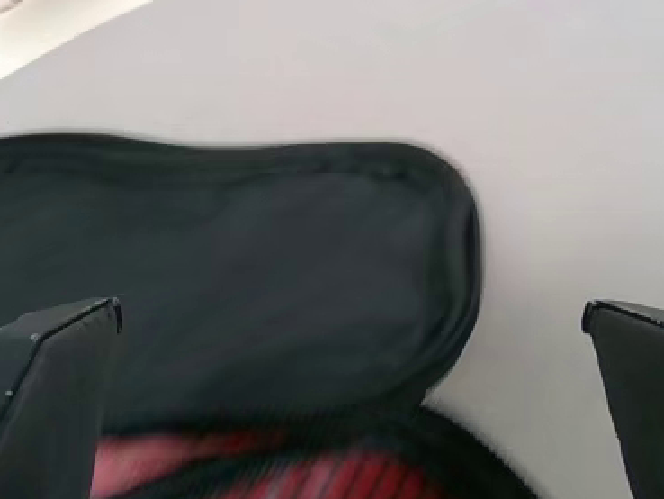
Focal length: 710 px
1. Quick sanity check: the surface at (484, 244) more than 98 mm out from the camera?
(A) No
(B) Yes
(B) Yes
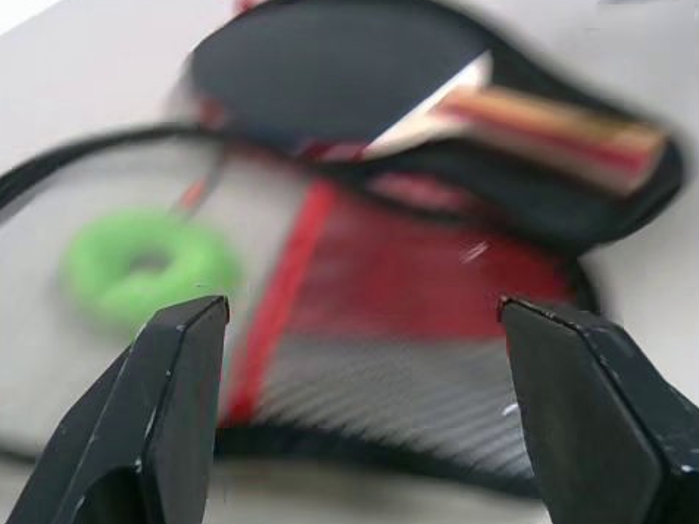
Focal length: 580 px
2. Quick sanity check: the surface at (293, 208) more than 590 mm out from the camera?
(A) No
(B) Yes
(A) No
